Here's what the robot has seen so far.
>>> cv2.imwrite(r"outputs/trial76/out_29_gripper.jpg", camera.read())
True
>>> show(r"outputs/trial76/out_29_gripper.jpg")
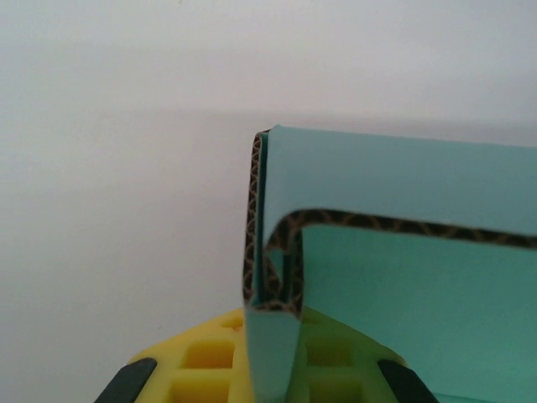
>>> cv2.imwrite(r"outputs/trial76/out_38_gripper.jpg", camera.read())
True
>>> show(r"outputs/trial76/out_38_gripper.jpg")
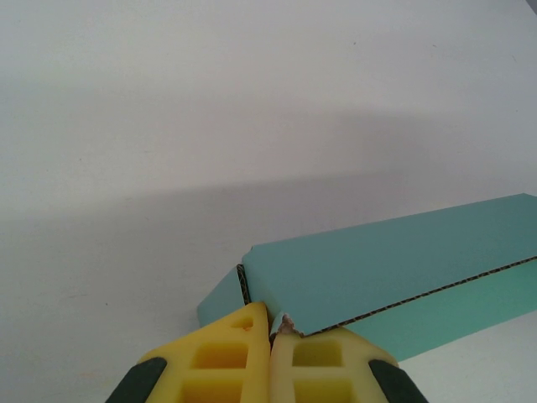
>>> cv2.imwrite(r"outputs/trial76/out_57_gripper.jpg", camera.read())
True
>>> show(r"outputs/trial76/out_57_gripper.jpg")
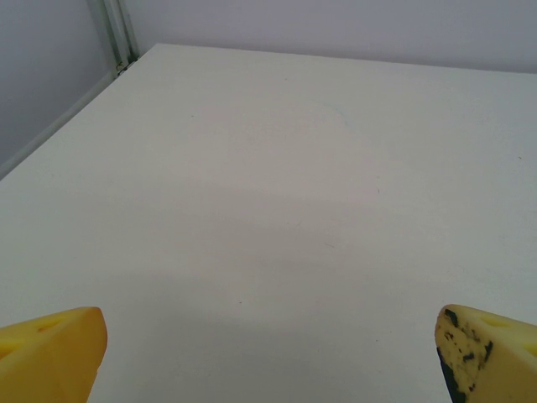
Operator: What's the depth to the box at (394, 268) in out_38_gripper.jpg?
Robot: Roughly 10.1cm from the viewpoint.
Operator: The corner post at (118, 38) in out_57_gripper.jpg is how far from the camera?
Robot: The depth is 44.7cm.
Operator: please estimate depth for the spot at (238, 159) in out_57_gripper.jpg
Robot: Close to 27.1cm.
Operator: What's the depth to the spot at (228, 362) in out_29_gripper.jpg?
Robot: 7.3cm from the camera.
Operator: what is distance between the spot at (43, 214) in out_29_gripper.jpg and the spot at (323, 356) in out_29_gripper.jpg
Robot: It comes to 15.0cm.
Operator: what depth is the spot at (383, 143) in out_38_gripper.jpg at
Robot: Looks like 29.4cm.
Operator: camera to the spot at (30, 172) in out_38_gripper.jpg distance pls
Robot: About 18.4cm from the camera.
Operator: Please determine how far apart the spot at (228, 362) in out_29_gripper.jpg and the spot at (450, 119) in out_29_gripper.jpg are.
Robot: About 20.4cm, straight-line.
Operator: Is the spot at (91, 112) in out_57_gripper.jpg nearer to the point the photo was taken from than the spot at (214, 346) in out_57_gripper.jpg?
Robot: No
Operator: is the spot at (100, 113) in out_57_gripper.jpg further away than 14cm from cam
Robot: Yes
